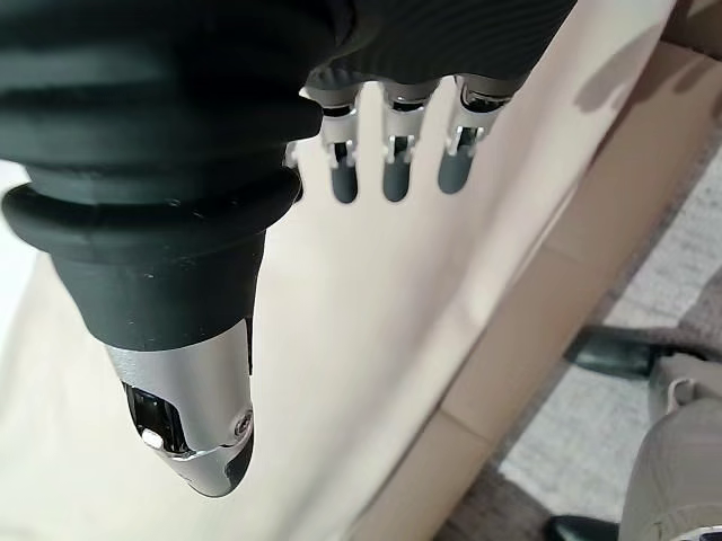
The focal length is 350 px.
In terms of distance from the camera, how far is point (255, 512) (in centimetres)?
31.7

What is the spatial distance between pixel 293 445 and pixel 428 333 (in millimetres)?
155

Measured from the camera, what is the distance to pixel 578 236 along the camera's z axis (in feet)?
1.199

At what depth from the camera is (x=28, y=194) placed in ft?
0.153

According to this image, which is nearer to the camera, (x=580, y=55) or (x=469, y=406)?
(x=580, y=55)

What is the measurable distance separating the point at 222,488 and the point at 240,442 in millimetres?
14

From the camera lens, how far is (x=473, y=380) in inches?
15.56

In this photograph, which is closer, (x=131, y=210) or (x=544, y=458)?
(x=131, y=210)

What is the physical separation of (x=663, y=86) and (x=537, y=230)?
184 millimetres

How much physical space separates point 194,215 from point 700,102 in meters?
0.493

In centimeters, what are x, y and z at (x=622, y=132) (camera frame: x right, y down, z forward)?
(27.1, -15.2, 34.8)

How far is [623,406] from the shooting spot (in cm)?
53.7

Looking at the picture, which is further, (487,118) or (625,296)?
(625,296)

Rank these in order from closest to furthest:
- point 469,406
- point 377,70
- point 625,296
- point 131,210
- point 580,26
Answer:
point 131,210
point 377,70
point 580,26
point 469,406
point 625,296

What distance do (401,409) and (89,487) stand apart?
306 mm

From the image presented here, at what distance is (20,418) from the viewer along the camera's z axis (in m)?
0.337

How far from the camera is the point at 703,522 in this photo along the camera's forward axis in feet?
0.537

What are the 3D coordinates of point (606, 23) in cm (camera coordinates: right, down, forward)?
(19.7, -20.0, 26.6)

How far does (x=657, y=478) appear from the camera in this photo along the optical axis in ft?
0.647

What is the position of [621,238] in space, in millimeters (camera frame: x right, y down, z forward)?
(279, -50, 362)

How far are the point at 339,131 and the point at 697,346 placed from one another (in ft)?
2.085

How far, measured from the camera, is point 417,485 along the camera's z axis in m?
0.417

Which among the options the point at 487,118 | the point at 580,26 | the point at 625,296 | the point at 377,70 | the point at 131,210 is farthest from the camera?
the point at 625,296
